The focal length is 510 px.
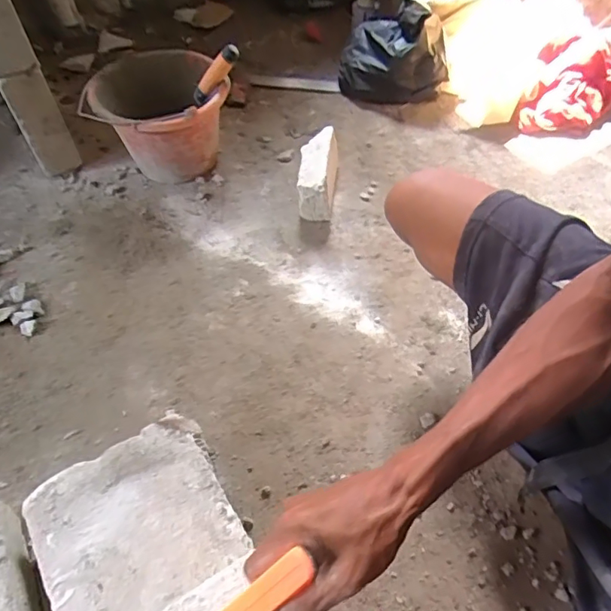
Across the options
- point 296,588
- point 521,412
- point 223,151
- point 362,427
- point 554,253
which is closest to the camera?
point 296,588

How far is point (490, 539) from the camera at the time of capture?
23.71 inches

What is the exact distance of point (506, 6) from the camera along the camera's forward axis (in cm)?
123.8

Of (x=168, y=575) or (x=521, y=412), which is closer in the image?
(x=521, y=412)

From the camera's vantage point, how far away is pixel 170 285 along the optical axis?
880 mm

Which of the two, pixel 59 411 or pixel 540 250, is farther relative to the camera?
pixel 59 411

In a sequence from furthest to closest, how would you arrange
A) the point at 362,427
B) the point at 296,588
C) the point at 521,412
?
the point at 362,427
the point at 521,412
the point at 296,588

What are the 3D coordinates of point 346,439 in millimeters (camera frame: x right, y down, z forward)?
(57, 187, 692)

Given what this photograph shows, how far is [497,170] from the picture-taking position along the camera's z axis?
3.431ft

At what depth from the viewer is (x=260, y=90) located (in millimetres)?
1260

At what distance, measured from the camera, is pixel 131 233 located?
0.96 m

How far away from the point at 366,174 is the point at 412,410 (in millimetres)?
541

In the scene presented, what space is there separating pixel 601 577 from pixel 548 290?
25.8cm

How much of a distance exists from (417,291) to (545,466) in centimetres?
43.0

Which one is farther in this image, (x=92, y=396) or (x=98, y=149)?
(x=98, y=149)

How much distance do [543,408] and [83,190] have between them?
3.207 ft

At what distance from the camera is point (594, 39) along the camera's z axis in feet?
3.74

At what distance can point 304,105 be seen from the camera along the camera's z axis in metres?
1.21

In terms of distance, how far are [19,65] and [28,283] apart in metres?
0.39

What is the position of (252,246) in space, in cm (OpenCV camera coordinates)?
(-9.5, -10.6, 92.7)

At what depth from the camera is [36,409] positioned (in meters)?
0.75

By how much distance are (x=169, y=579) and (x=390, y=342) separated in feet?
1.48

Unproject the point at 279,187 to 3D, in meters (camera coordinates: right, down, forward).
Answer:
(-0.051, -0.234, 1.031)
